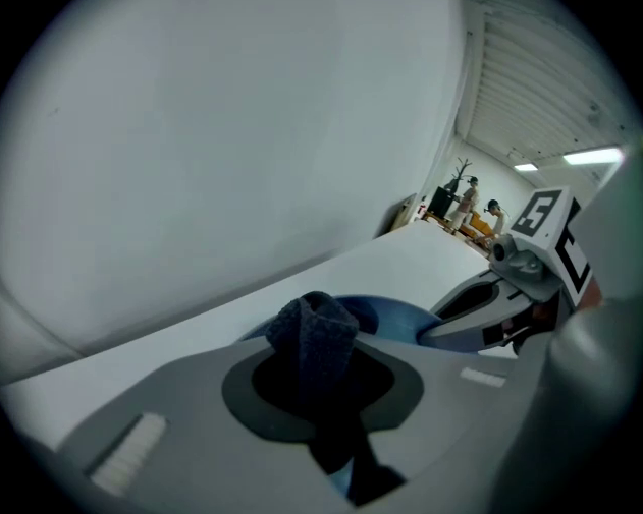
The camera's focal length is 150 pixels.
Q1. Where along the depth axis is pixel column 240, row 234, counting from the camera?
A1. 8.4 inches

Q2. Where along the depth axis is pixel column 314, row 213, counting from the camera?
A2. 12.6 inches

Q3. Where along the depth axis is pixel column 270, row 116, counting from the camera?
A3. 5.5 inches

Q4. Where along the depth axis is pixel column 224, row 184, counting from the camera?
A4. 6.1 inches

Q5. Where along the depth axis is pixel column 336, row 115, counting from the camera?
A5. 8.0 inches

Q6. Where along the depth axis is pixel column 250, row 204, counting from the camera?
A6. 7.8 inches

